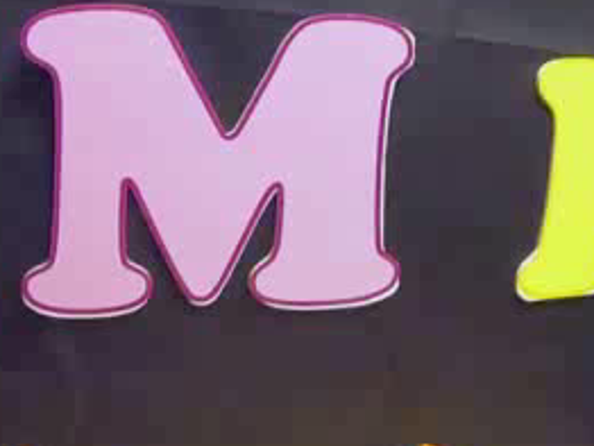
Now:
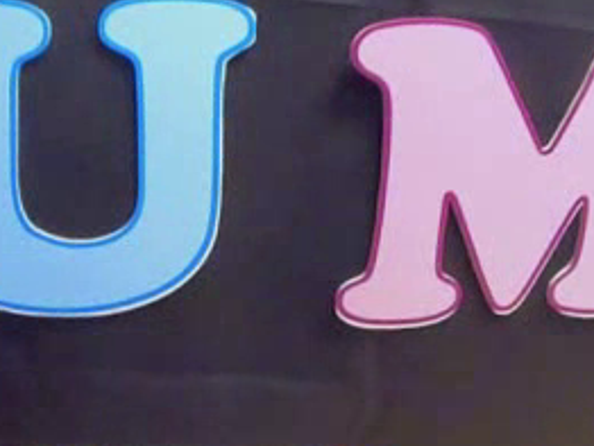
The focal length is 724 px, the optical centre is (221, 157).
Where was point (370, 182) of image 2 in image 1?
[46, 168]
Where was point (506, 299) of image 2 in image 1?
[202, 290]
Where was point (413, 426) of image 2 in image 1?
[126, 420]
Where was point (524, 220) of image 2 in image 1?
[212, 207]
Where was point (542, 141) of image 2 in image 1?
[226, 126]
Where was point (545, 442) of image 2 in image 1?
[274, 441]
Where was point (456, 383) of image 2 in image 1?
[166, 376]
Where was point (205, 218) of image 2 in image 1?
out of view
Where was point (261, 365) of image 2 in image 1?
out of view
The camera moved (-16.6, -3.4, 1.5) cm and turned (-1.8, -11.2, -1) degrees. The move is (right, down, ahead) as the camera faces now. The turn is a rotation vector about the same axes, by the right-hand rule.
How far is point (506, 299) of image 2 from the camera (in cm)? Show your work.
In image 1: (202, 290)
Lens distortion: too large to triangulate
Depth ~ 65.1 cm
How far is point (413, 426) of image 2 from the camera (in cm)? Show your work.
In image 1: (126, 420)
Lens distortion: too large to triangulate
Depth ~ 68.2 cm
